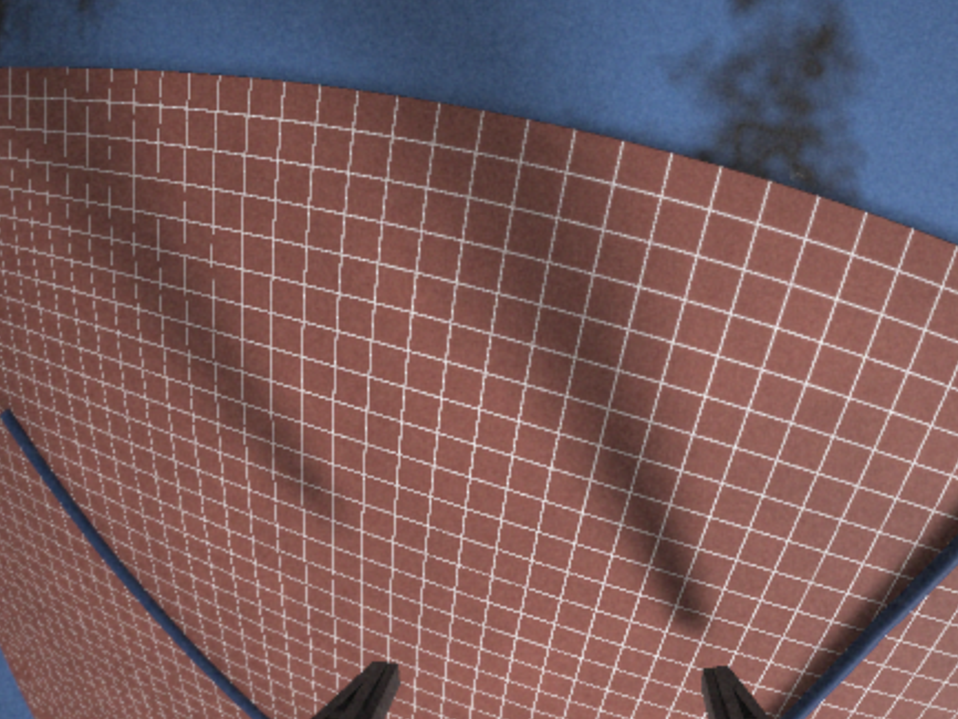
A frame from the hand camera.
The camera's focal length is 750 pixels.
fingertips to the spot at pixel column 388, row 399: 32 mm to the left, 59 mm up and 8 mm forward.
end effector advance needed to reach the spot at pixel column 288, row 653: 41 mm.
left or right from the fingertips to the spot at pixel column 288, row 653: Left.
